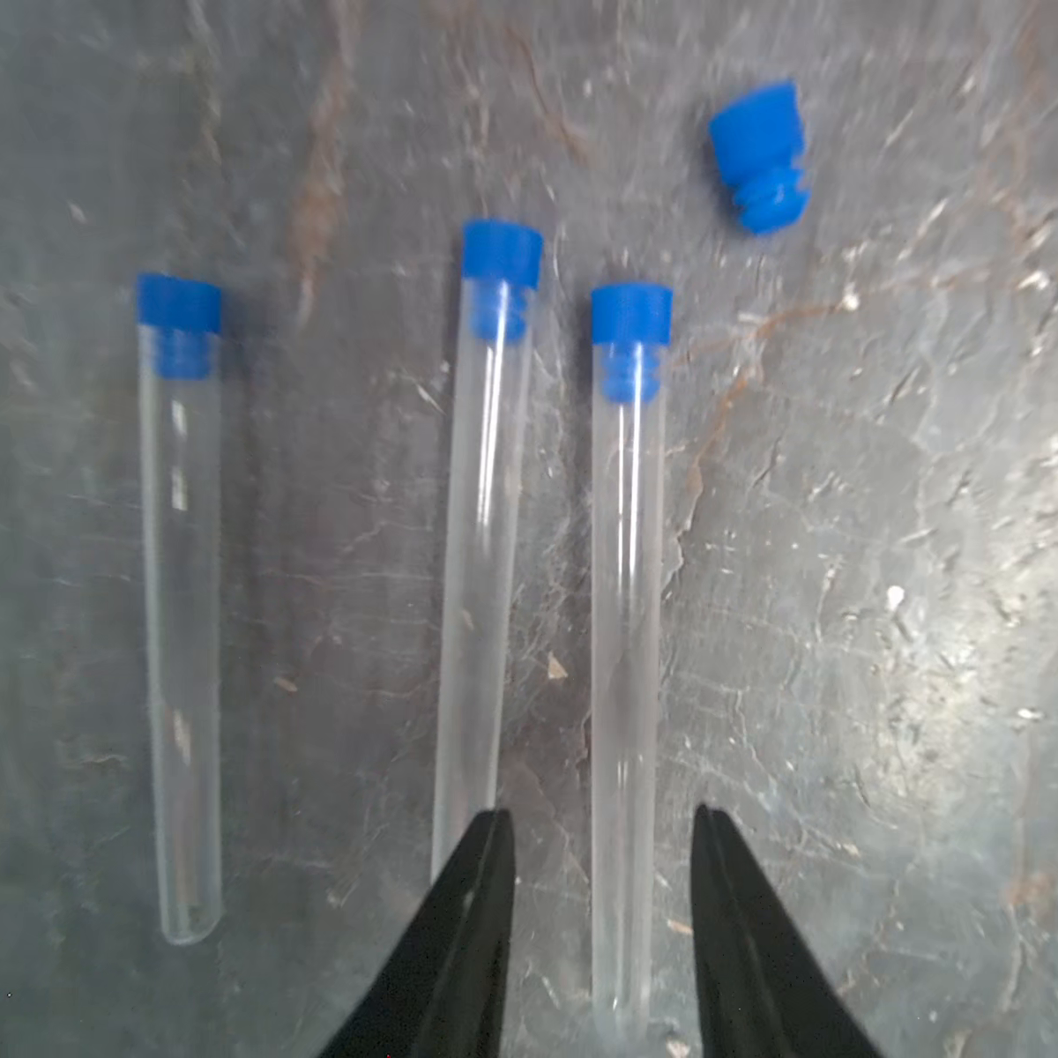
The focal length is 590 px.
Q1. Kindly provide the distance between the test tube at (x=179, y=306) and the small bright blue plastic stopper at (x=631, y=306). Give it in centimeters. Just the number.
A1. 10.1

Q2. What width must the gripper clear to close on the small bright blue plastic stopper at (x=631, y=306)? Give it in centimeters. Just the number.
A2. 1.5

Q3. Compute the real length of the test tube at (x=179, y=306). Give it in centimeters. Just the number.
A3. 16.9

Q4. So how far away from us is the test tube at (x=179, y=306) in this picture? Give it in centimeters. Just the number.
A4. 13.1

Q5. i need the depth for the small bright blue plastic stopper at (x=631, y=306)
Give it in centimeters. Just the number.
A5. 11.4

